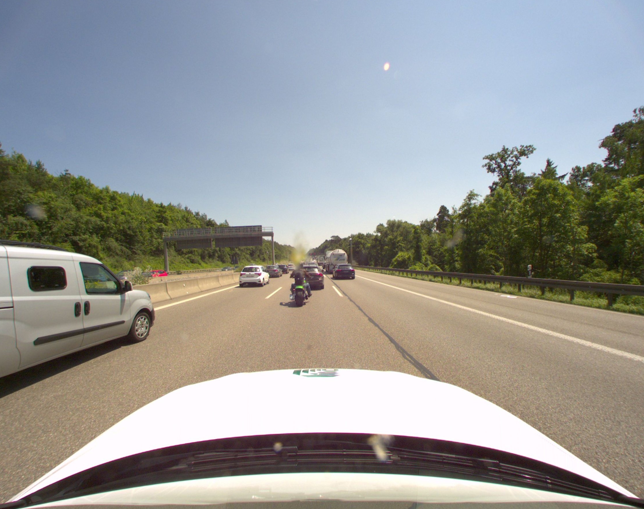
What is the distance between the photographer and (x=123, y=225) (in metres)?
51.7

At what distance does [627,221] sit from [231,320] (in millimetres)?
26640

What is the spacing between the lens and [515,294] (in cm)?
1269

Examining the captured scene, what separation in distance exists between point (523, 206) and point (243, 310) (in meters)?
27.6

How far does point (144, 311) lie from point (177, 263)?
71806 millimetres

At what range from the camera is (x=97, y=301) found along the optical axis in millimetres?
4494

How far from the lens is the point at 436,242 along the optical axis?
240 feet

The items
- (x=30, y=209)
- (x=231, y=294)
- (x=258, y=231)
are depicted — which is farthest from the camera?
(x=258, y=231)

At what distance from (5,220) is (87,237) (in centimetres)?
854

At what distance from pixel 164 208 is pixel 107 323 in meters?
77.2

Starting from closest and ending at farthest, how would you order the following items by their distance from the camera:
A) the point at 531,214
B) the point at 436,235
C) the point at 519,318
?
the point at 519,318 → the point at 531,214 → the point at 436,235

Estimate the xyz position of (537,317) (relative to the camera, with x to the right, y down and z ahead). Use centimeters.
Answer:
(574, 167, 763)

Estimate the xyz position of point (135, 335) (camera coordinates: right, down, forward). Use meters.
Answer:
(-3.72, 1.60, 5.39)

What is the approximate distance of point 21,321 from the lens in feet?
10.8

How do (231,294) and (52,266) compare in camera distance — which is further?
(231,294)

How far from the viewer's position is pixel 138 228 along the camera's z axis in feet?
176

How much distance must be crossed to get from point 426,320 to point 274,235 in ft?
163

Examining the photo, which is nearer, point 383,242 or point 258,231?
point 258,231

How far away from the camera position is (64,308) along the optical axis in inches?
153

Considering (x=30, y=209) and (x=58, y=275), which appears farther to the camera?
(x=30, y=209)

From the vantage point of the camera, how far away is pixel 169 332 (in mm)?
6362

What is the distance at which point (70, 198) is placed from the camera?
46.1 metres

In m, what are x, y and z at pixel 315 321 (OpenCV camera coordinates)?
(-0.18, 1.80, 7.51)
